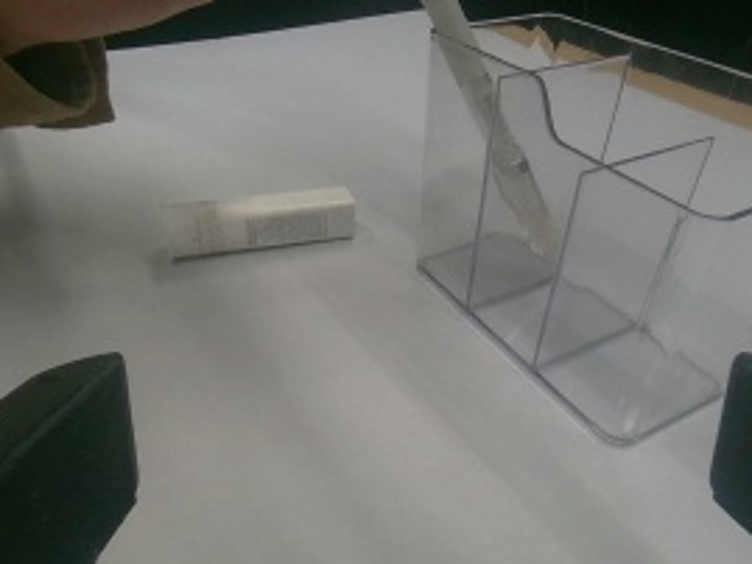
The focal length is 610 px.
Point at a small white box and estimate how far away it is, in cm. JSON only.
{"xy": [261, 221], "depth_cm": 27.9}
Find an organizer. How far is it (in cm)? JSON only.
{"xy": [663, 210], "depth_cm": 15.3}
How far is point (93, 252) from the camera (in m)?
0.288
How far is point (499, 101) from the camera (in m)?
0.193
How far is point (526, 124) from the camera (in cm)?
18.5
